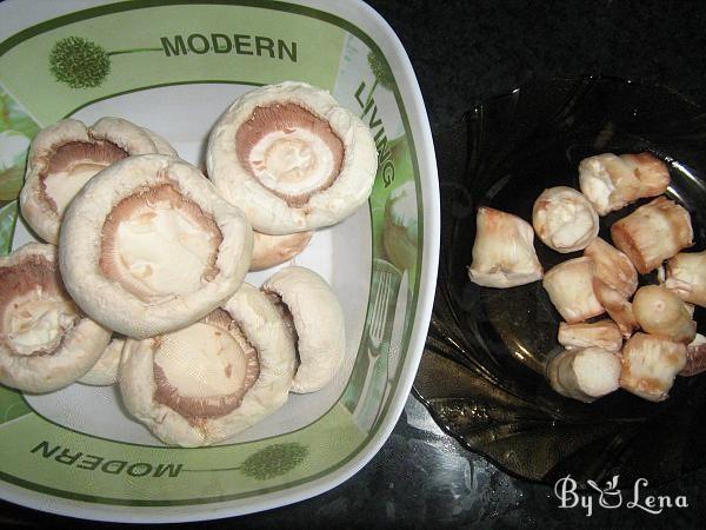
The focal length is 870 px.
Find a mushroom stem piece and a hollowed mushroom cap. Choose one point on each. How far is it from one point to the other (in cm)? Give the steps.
Mushroom stem piece: at (621, 179), depth ≈ 34.7 cm
Hollowed mushroom cap: at (153, 246), depth ≈ 26.2 cm
Difference across the image ≈ 17.0 cm
Depth difference = 34.7 - 26.2 = 8.5 cm
Distance = √(difference across the image² + depth difference²) = √(17.0² + 8.5²) = 19.0 cm
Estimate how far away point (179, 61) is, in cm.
31.0
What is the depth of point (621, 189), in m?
0.35
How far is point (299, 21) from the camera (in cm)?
29.6
